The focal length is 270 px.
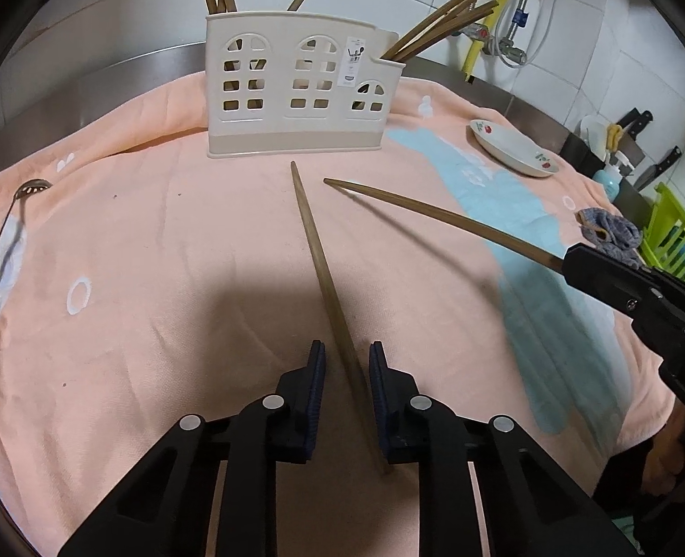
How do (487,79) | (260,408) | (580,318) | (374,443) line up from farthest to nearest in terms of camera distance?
(487,79) > (580,318) > (374,443) > (260,408)

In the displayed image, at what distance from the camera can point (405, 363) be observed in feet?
0.429

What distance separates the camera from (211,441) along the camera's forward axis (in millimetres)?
63

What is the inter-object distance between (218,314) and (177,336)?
0.025 meters

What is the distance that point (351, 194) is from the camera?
21.5 cm

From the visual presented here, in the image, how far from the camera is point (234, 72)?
0.552ft

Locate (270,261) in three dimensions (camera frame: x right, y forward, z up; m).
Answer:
(-0.042, 0.157, 0.010)

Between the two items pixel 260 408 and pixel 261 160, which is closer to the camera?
pixel 260 408

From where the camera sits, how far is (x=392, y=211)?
0.689 ft

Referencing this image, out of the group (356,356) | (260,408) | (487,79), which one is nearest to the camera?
(260,408)

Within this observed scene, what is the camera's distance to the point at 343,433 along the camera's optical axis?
4.11 inches

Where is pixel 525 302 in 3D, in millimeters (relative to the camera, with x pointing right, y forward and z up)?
(139, 174, -18)

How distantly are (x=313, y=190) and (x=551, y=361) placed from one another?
221mm

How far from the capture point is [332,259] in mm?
167

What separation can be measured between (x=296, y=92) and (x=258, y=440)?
251mm

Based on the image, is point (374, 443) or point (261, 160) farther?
point (261, 160)

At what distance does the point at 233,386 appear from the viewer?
0.357 feet

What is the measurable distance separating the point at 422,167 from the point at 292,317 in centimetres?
23.2

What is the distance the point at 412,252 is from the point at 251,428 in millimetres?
151

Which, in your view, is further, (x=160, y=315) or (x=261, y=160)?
(x=261, y=160)

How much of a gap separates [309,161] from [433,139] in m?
0.228

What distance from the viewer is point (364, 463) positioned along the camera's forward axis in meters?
0.097

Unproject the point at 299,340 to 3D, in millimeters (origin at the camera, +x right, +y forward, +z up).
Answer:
(-21, 129, -30)
